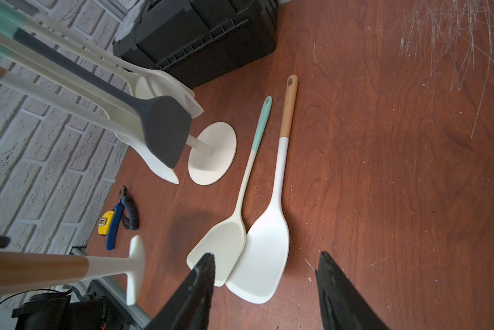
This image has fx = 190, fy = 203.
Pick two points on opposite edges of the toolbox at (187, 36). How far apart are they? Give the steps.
Physical size ≈ 35.8 cm
Edge pixels: (123, 36), (276, 36)
Size in pixels = 276 - 123 = 153 px
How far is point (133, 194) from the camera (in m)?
0.539
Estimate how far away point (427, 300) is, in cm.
19.3
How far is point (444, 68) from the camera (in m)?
0.255
